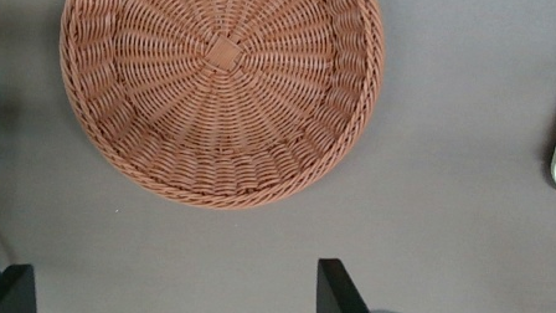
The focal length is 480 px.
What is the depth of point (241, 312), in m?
0.574
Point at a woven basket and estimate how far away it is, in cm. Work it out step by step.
Pixel: (221, 39)
Endpoints: (61, 48), (382, 48)
Span in pixels = 382 − 61 = 321 px
True span ≈ 28.9 cm
Distance = focal length × true span / span in pixels = 480 × 28.9 / 321 = 43.2 cm
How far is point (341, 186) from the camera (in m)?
0.528
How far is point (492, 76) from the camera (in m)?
0.495
